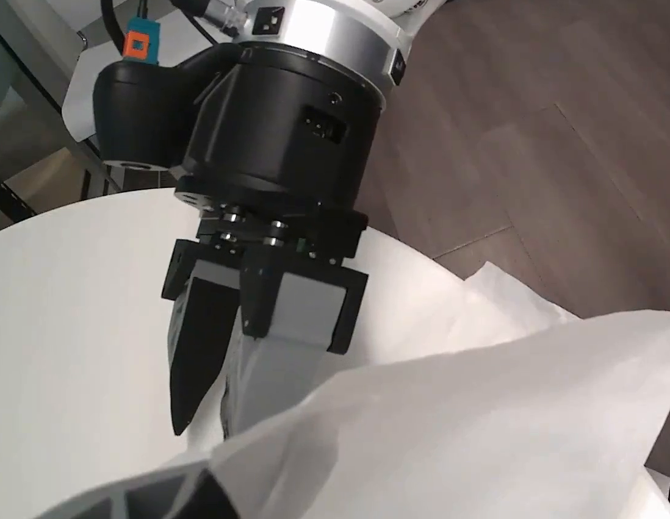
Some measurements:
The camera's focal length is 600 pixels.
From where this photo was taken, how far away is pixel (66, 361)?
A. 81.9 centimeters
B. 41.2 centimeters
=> B
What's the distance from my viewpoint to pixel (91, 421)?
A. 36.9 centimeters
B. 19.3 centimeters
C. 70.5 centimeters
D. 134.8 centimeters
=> A
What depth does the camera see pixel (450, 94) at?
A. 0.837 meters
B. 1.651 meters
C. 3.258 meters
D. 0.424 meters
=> B
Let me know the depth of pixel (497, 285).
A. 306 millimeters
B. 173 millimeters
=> A
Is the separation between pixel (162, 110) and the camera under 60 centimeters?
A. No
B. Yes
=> B
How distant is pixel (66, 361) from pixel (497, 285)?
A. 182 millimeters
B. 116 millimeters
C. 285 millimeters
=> C
